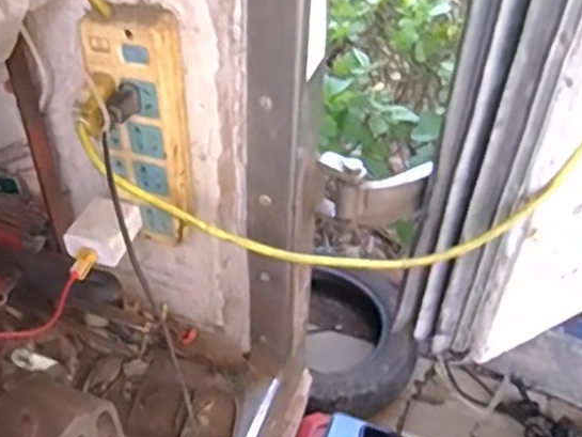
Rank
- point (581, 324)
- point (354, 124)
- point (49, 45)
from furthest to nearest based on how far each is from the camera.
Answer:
point (581, 324) → point (354, 124) → point (49, 45)

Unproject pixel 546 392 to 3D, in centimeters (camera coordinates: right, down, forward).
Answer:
(38.1, 26.9, 112.9)

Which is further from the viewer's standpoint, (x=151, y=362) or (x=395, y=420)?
(x=395, y=420)

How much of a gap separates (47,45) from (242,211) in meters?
0.23

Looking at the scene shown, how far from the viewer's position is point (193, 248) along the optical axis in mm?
699

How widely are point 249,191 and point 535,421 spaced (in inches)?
27.85

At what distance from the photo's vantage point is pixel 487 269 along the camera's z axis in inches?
27.40

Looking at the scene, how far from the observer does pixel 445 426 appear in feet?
3.58

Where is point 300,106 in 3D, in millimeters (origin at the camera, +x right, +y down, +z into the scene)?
(5, -91, 573)

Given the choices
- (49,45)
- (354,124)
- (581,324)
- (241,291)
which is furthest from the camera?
(581,324)

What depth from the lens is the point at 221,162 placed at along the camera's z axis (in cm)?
61.5

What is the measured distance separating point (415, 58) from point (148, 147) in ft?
1.85

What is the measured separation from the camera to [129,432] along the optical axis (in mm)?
700

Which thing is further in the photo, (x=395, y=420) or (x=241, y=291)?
(x=395, y=420)

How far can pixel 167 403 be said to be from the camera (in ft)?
2.34

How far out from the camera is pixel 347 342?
1212mm

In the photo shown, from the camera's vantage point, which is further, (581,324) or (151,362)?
(581,324)

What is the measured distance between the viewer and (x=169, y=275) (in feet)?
2.44

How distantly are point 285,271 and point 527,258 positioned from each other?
22.0 cm

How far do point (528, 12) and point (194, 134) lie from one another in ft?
0.89

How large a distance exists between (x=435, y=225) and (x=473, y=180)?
0.07 meters

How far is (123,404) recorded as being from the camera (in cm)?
71.8

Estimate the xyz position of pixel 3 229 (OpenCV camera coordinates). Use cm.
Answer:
(-31.1, 1.1, 70.2)
